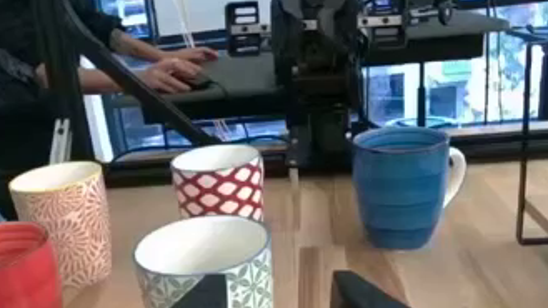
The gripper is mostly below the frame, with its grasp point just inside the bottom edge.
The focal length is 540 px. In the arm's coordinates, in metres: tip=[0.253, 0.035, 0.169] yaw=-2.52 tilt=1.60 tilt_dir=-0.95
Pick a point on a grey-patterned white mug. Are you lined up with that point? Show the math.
Grey-patterned white mug: at (205, 245)
Where the gripper would land if it went straight down: below the image
Offset right in the image ≈ -0.036 m
Offset up in the image ≈ 0.242 m
Image right, in the arm's axes = (cos(yaw), sin(yaw)) = (cos(-2.52), sin(-2.52)) = (-0.813, -0.582)
Image up, in the arm's axes = (-sin(yaw), cos(yaw)) = (0.582, -0.813)
Move = offset right * image right + offset up * image up = -0.036 * (-0.813, -0.582) + 0.242 * (0.582, -0.813) = (0.170, -0.176) m
New position = tip + move = (0.253, 0.035) + (0.170, -0.176) = (0.423, -0.141) m
Length of the move = sqrt(0.170^2 + (-0.176)^2) = 0.245 m
Lined up (within 0.02 m)? 0.245 >= 0.02, so no
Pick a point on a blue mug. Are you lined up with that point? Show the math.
Blue mug: at (408, 187)
Where the gripper would land if it went straight down: below the image
Offset right in the image ≈ 0.137 m
Offset up in the image ≈ 0.358 m
Image right, in the arm's axes = (cos(yaw), sin(yaw)) = (cos(-2.52), sin(-2.52)) = (-0.813, -0.582)
Image up, in the arm's axes = (-sin(yaw), cos(yaw)) = (0.582, -0.813)
Move = offset right * image right + offset up * image up = 0.137 * (-0.813, -0.582) + 0.358 * (0.582, -0.813) = (0.097, -0.371) m
New position = tip + move = (0.253, 0.035) + (0.097, -0.371) = (0.350, -0.336) m
Length of the move = sqrt(0.097^2 + (-0.371)^2) = 0.383 m
Lined up (within 0.02 m)? 0.383 >= 0.02, so no
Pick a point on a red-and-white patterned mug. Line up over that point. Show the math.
Red-and-white patterned mug: at (57, 193)
Where the gripper would land if it went straight down: below the image
Offset right in the image ≈ -0.170 m
Offset up in the image ≈ 0.354 m
Image right, in the arm's axes = (cos(yaw), sin(yaw)) = (cos(-2.52), sin(-2.52)) = (-0.813, -0.582)
Image up, in the arm's axes = (-sin(yaw), cos(yaw)) = (0.582, -0.813)
Move = offset right * image right + offset up * image up = -0.170 * (-0.813, -0.582) + 0.354 * (0.582, -0.813) = (0.344, -0.189) m
New position = tip + move = (0.253, 0.035) + (0.344, -0.189) = (0.597, -0.154) m
Length of the move = sqrt(0.344^2 + (-0.189)^2) = 0.393 m
Lined up already (within 0.02 m)? 0.393 >= 0.02, so no
